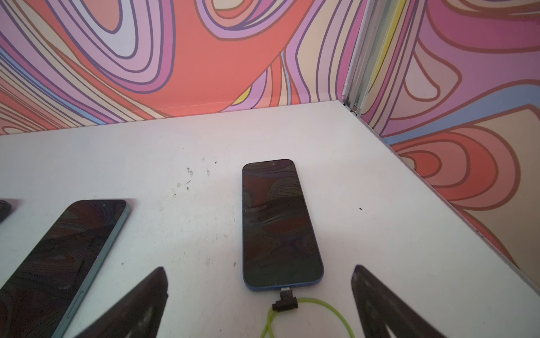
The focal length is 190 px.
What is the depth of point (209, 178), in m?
0.258
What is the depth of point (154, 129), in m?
0.350
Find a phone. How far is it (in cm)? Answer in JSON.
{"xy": [282, 255], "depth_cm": 17.5}
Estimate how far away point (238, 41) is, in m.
0.352
